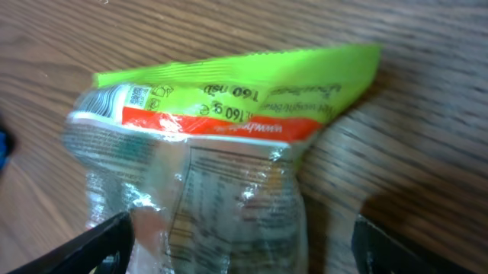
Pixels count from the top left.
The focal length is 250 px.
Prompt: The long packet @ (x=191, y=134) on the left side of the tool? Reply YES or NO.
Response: YES

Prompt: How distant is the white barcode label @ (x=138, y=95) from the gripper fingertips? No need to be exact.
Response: 7 cm

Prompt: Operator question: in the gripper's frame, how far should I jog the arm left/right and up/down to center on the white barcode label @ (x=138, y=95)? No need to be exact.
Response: left 5 cm, then up 4 cm

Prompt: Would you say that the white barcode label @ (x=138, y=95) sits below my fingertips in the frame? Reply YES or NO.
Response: NO

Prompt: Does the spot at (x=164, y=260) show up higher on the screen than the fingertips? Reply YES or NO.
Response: NO

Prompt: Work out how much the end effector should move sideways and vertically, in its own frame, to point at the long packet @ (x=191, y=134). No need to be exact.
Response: left 2 cm, then up 3 cm

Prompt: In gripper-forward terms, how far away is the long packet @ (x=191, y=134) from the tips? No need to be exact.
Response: 2 cm

